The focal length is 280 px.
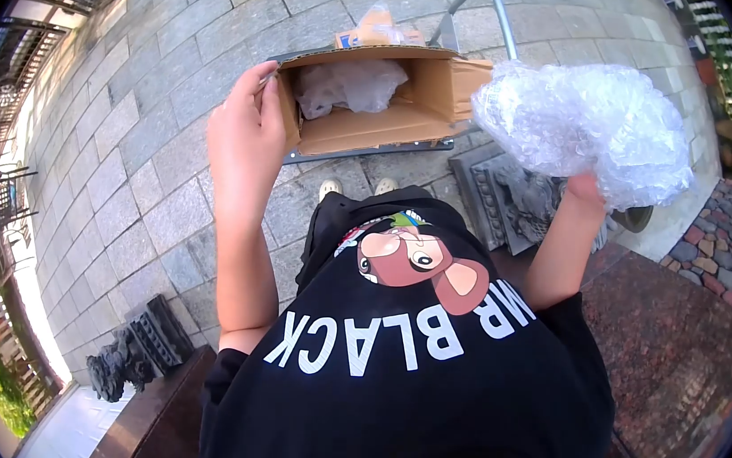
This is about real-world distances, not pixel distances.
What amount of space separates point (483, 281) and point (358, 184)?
1243 millimetres

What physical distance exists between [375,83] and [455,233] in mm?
268

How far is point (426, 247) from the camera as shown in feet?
1.092

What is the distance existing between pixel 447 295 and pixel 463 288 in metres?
0.017

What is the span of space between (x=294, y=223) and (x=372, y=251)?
4.134ft

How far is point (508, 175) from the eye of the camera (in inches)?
38.47

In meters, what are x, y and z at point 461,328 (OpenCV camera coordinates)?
(0.080, 0.083, 0.211)

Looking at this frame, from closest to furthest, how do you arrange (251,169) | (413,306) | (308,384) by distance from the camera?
1. (308,384)
2. (251,169)
3. (413,306)

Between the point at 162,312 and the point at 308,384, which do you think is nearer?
the point at 308,384

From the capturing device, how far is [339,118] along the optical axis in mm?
380

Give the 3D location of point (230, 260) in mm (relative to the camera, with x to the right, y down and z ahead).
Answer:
(-140, 32, 261)

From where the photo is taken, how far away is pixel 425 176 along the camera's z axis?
1.451 meters

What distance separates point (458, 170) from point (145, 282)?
2304 mm

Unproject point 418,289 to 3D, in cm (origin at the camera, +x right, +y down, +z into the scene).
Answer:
(5.2, 6.0, 26.6)

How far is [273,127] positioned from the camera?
226 mm

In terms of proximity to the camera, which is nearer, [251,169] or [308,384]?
[308,384]

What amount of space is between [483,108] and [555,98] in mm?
62

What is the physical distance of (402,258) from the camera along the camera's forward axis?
12.49 inches

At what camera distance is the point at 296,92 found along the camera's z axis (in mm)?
368

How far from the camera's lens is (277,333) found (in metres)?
0.243

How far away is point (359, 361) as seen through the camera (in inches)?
8.05

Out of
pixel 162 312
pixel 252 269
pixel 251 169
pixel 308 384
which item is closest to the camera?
pixel 308 384
